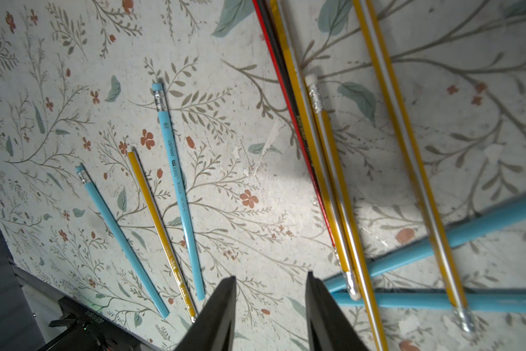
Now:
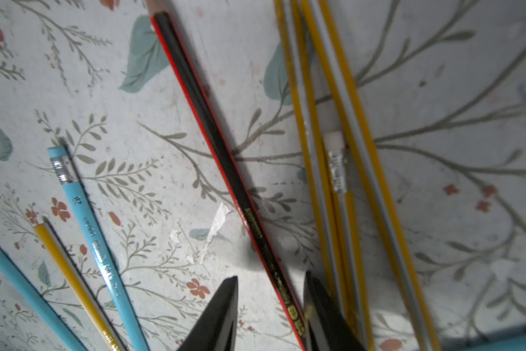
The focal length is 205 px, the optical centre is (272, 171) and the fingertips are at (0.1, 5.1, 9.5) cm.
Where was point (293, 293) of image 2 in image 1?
[324, 193]
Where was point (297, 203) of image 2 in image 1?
[335, 113]
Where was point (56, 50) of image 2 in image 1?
[169, 10]
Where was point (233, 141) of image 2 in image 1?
[293, 66]
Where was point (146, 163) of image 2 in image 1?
[222, 92]
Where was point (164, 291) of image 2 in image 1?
[221, 204]
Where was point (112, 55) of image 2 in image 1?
[210, 10]
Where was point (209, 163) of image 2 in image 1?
[271, 87]
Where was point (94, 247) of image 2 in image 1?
[170, 166]
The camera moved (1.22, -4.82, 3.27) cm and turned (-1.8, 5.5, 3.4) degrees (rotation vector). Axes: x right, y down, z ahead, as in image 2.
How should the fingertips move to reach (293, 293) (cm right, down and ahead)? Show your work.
In image 1: (324, 193)
Lens distortion: small
With the camera's turn undone = (324, 193) rotated by (1.8, -5.5, -3.4) degrees = (304, 184)
Shift in y = 184 - 293 = -109 px
Pixels from centre = 184 - 171 = 13 px
Depth = (focal length * move down - pixels from centre * move ahead) / shift = (205 * (-4.82) - 13 * 3.27) / (-109) = (-988.1 - 42.51) / (-109) = -1030.61 / (-109) = 9.5 cm
Right of the camera: about 1.0 cm
Down from the camera: about 5.2 cm
From the fingertips = (right, down, depth) - fingertips = (1.0, 5.2, 9.5) - (0.1, 5.1, 9.5) = (0.9, 0.1, 0.0) cm
Between the fingers? yes
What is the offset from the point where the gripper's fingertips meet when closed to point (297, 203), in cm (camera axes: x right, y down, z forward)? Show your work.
In image 1: (335, 113)
Lens distortion: small, but non-square pixels can throw off triangulation
Estimated depth: about 8.5 cm
Right of the camera = (x - centre x) * depth / focal length = (297 - 272) * 8.5 / 205 = 1.0 cm
Down from the camera = (y - centre y) * depth / focal length = (203 - 171) * 8.5 / 205 = 1.3 cm
From the fingertips = (right, down, depth) - fingertips = (1.0, 1.3, 8.5) - (0.1, 5.1, 9.5) = (0.9, -3.8, -1.0) cm
Between the fingers? no
